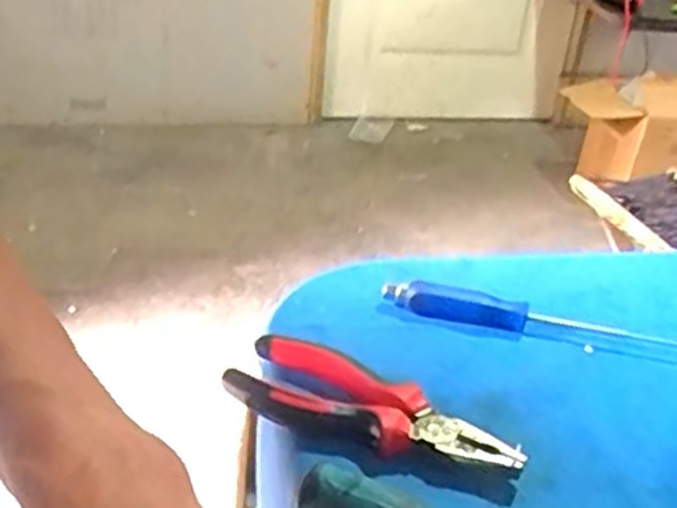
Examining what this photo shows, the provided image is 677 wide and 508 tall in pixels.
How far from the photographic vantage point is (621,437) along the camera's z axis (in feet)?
1.497

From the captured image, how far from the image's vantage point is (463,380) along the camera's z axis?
1.590ft

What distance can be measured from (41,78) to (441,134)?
1120 millimetres

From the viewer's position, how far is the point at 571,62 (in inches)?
94.52

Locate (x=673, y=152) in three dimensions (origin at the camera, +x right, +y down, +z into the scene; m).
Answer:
(0.816, -0.246, 2.108)

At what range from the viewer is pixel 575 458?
440 mm

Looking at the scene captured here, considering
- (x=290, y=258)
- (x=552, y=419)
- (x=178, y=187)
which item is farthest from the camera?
(x=178, y=187)

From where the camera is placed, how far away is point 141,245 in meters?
1.884

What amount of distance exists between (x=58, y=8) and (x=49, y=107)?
244 mm

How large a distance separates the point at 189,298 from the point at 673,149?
122.4 centimetres

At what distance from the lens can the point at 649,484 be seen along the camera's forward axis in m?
0.423

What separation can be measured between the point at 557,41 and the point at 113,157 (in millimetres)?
1244

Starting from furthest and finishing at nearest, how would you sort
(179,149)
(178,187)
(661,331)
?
(179,149) > (178,187) > (661,331)

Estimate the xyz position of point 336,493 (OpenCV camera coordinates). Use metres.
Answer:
(-0.001, 0.104, 0.366)

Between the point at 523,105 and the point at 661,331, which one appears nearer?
the point at 661,331

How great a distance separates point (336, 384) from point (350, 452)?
0.052 m

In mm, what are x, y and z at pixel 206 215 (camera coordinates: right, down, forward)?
(-300, -87, 1977)

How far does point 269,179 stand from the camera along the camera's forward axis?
220.3 centimetres

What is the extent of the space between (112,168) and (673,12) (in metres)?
1.466

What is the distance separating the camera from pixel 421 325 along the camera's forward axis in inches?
21.15

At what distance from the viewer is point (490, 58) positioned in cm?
252.8

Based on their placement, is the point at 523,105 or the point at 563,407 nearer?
the point at 563,407

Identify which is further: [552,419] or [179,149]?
[179,149]
